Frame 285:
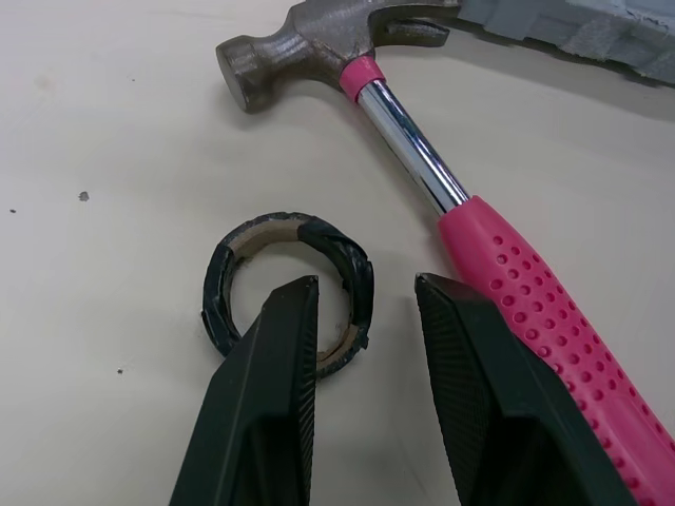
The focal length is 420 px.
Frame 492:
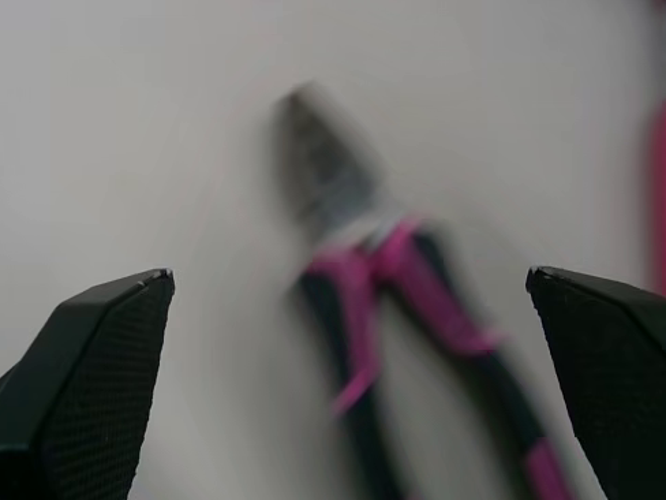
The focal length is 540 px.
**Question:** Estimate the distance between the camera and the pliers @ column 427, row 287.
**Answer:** About 14.9 centimetres.

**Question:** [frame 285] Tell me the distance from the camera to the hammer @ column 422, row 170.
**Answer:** About 11.3 centimetres.

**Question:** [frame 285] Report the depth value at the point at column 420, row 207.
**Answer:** About 11.5 centimetres.

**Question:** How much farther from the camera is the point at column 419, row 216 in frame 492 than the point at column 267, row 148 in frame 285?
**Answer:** 5.2 centimetres.

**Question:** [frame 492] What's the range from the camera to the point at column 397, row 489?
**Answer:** About 13.1 centimetres.

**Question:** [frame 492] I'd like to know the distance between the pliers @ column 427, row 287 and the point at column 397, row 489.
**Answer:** About 5.2 centimetres.

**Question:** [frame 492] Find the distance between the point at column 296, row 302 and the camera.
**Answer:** About 16.1 centimetres.

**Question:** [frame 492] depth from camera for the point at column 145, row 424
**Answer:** About 8.5 centimetres.

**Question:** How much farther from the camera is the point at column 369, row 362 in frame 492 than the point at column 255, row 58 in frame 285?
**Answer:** 2.3 centimetres.

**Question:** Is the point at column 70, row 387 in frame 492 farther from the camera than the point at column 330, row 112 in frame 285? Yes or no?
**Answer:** No.

